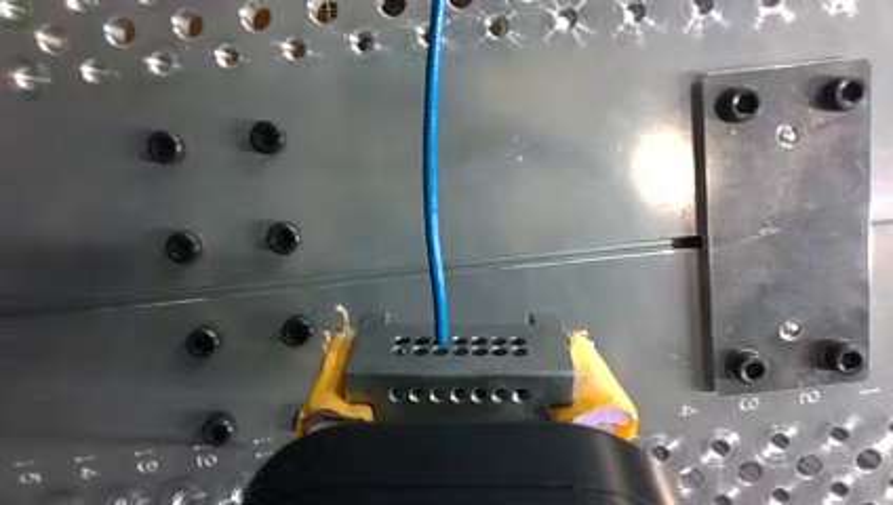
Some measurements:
**Question:** How long is the dark plate from one end to the other? I need it in metres.
**Answer:** That's around 0.099 metres.

**Question:** Let me know the depth of the dark plate. I need it in metres.
**Answer:** 0.194 metres, roughly.

**Question:** What does the dark plate measure across? I need it in metres.
**Answer:** Approximately 0.051 metres.

